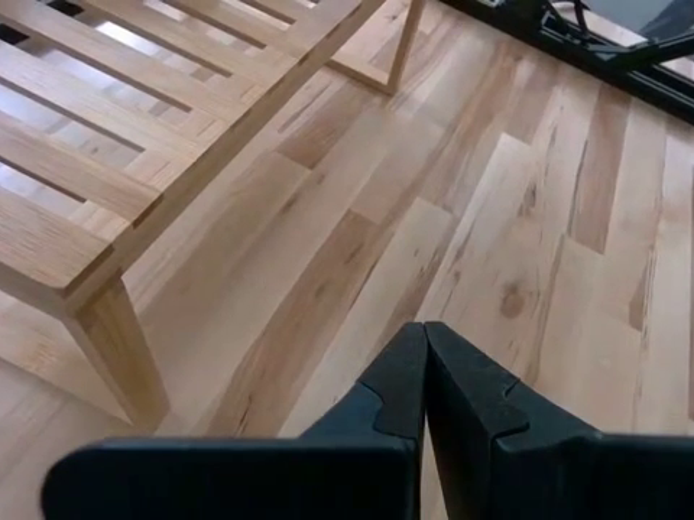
the spot at [674, 343] depth (inches):
14.6
the spot at [372, 357] depth (from camera) (inches):
12.6
the spot at [336, 344] camera range (inches):
12.6
